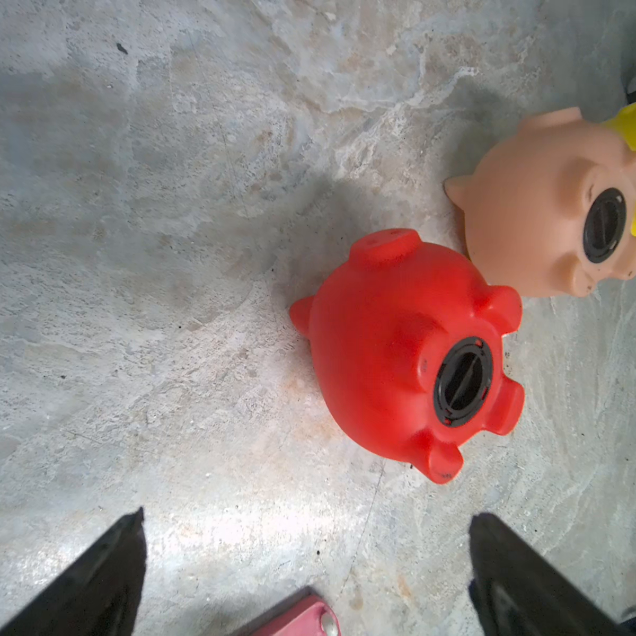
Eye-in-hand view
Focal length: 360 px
Q1. What is the distance that the fingertips are from the black plug located at (604, 225)? Round it.
A1. 10 inches

